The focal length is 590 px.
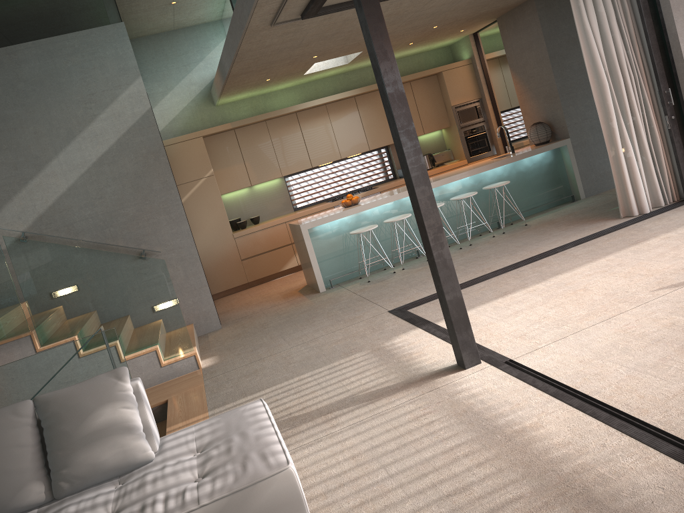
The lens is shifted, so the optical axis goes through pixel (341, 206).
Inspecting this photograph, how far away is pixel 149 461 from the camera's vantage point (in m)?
2.95

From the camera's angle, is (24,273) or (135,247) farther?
(135,247)

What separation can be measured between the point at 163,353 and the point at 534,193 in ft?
18.1

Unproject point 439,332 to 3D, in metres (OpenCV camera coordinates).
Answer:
(0.78, 1.01, 4.74)

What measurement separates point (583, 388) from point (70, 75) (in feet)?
20.1

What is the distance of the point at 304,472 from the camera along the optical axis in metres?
3.20

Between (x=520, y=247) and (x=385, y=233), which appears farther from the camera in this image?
(x=385, y=233)

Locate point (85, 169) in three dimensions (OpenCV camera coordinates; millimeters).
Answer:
(-2926, -430, 6743)

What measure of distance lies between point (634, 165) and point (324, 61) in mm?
4794

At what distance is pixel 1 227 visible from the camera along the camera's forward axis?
257 inches

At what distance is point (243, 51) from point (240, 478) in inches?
189

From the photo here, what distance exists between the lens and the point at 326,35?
6.73 meters

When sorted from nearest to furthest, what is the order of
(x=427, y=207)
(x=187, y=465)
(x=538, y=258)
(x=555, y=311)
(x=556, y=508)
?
(x=556, y=508) < (x=187, y=465) < (x=427, y=207) < (x=555, y=311) < (x=538, y=258)

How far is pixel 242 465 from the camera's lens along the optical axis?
259 centimetres

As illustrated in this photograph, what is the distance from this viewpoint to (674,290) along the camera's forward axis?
4.24 m

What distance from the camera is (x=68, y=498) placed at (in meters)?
2.82

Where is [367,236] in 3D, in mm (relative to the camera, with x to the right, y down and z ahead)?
(341, 387, 7823)

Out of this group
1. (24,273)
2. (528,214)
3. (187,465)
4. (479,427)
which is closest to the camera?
(187,465)

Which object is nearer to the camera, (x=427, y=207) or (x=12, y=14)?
(x=427, y=207)

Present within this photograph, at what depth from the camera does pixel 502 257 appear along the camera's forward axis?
21.5ft

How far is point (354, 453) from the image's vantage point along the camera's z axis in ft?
10.6

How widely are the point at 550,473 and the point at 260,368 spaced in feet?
10.1

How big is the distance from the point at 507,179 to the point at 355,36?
9.80 ft
